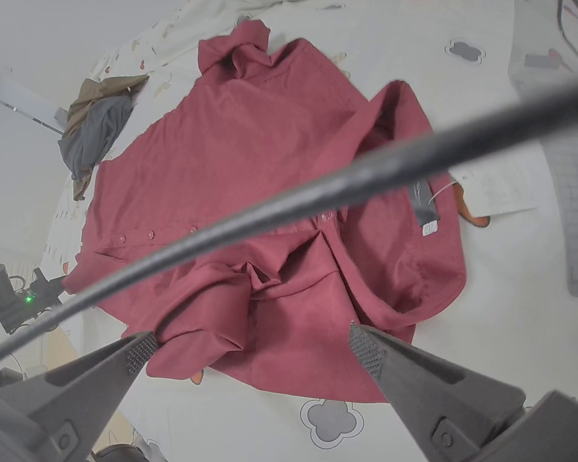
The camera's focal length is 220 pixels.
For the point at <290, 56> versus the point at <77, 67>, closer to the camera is the point at <290, 56>.
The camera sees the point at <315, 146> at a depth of eight inches.
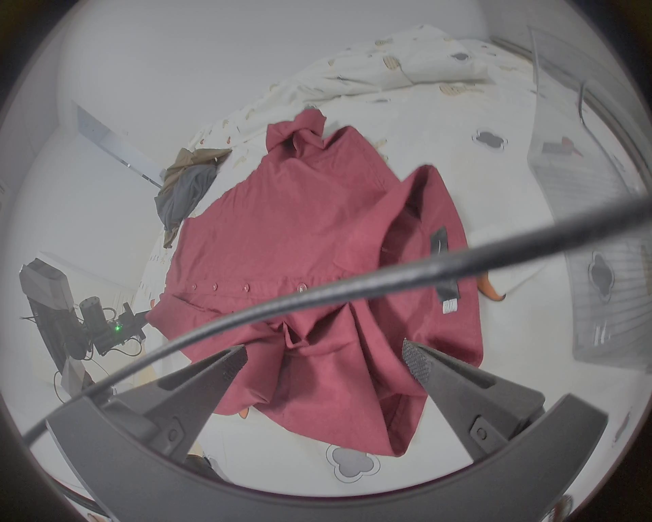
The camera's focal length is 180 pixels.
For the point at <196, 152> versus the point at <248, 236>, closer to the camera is the point at <248, 236>.
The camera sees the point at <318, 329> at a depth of six inches.
